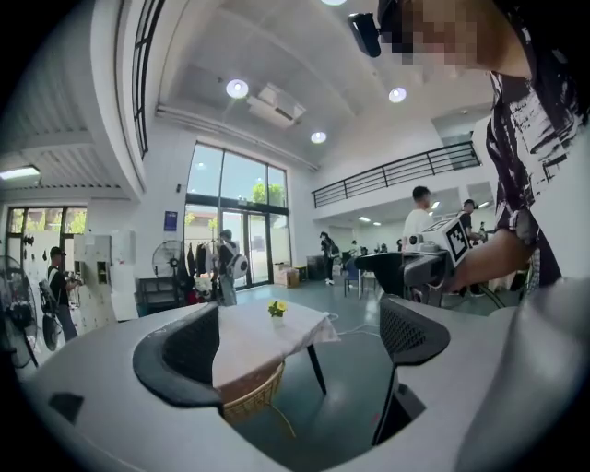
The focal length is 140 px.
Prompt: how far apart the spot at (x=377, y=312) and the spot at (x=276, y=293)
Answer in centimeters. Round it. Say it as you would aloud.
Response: Two hundred sixty-three centimetres.

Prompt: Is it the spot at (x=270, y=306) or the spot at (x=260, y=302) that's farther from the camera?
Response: The spot at (x=260, y=302).

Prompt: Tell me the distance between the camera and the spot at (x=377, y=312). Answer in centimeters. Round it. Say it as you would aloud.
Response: Two hundred three centimetres.

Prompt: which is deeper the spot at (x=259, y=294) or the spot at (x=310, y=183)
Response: The spot at (x=310, y=183).

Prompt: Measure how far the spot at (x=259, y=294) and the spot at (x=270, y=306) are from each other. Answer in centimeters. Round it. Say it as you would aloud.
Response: Three hundred thirty-six centimetres.

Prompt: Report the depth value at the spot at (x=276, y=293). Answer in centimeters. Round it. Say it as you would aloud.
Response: Three hundred seventy-two centimetres.

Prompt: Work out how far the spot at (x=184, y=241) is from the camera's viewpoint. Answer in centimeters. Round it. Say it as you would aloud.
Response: Two hundred ninety-nine centimetres.

